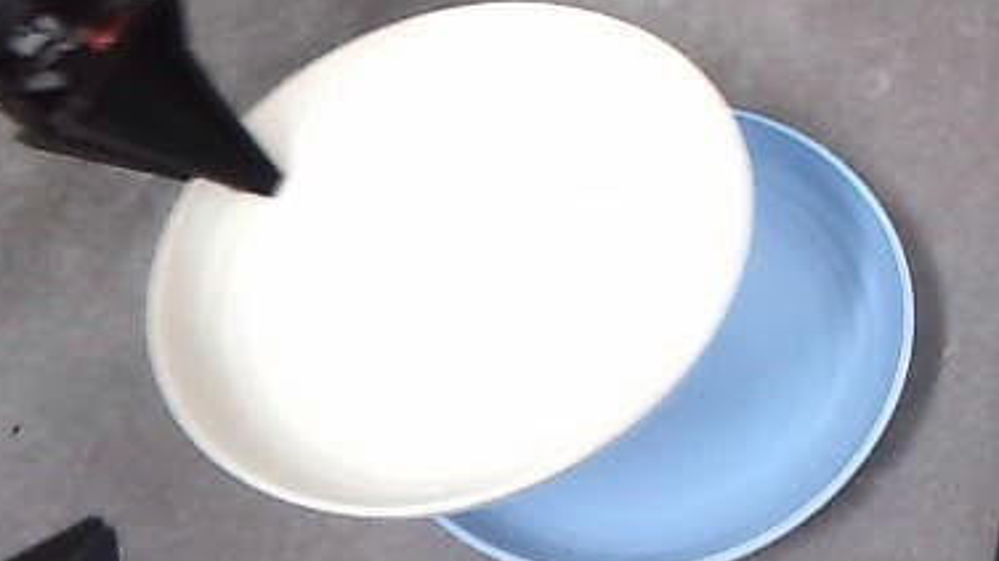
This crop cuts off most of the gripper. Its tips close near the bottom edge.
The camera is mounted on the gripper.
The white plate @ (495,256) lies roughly 27.3 centimeters from the fingertips.
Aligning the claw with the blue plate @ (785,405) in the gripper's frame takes 8.1 centimeters right and 12.7 centimeters down.
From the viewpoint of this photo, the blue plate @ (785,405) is 42.3 centimeters away.
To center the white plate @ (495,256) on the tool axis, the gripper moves 2.0 centimeters left and 6.7 centimeters down.
